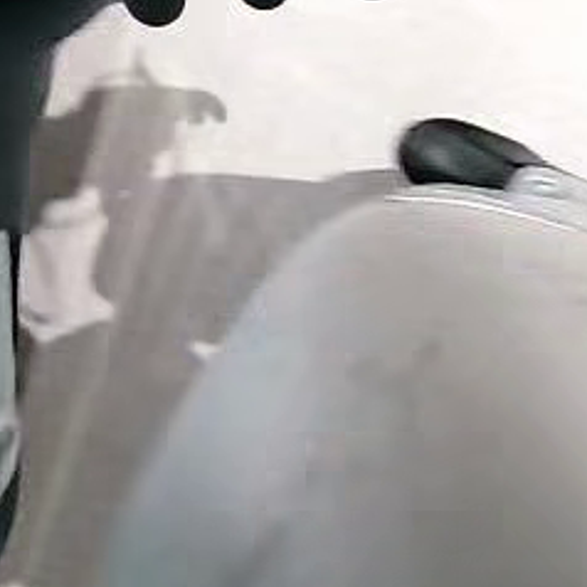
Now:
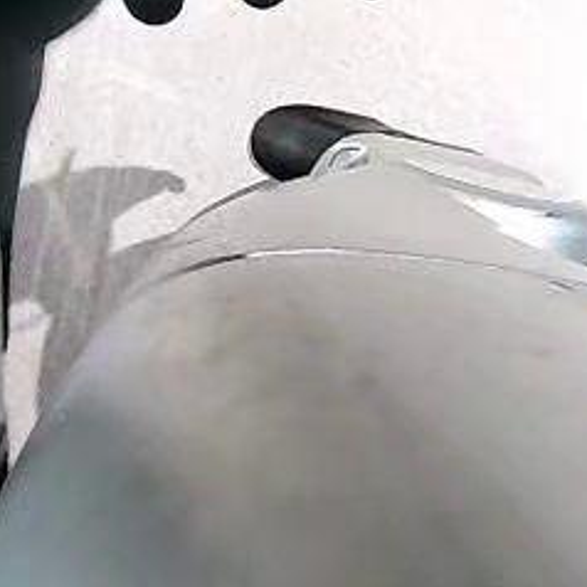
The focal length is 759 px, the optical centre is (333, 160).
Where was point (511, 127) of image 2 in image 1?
out of view
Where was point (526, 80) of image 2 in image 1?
out of view
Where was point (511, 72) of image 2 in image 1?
out of view
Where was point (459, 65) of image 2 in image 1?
out of view
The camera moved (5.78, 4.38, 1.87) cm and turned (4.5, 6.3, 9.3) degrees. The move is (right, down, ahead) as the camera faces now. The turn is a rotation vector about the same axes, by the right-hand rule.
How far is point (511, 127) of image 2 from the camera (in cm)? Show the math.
In image 1: out of view, so can't triangulate
Estimated depth ≈ 56.6 cm
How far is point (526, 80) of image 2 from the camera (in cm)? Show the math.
In image 1: out of view, so can't triangulate
Estimated depth ≈ 56.5 cm
